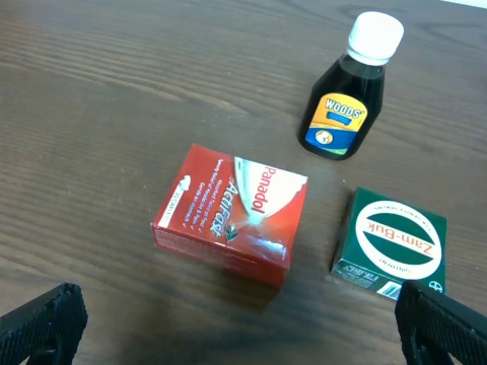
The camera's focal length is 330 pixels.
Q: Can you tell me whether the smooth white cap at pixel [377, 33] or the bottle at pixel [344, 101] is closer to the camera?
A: the smooth white cap
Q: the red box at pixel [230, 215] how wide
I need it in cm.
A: 8cm
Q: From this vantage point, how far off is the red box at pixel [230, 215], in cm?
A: 21cm
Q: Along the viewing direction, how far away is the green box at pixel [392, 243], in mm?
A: 210mm
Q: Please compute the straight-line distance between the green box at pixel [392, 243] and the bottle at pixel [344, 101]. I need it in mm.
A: 103mm
